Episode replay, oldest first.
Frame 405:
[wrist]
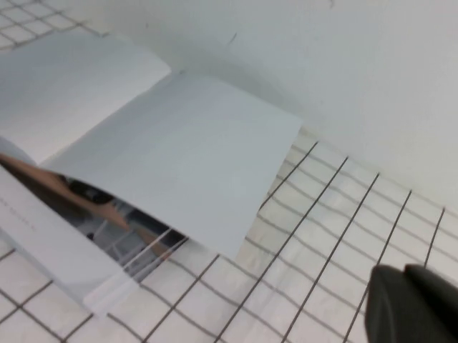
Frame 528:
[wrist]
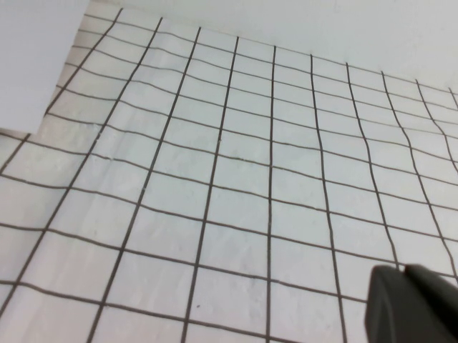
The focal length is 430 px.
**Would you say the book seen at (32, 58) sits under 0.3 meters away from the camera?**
no

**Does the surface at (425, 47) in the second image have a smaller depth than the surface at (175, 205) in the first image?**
no

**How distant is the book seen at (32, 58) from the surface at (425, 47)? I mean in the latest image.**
0.464 meters

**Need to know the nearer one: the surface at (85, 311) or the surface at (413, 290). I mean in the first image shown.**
the surface at (413, 290)

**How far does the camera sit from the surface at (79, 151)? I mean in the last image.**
0.341 meters

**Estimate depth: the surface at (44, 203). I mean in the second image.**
0.296 meters

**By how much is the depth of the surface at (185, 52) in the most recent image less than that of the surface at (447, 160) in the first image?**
0.075 meters

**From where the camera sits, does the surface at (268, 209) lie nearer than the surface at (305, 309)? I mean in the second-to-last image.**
no

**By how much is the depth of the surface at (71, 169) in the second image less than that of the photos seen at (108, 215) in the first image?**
0.111 meters

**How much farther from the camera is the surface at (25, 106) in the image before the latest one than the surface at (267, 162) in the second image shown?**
0.110 meters

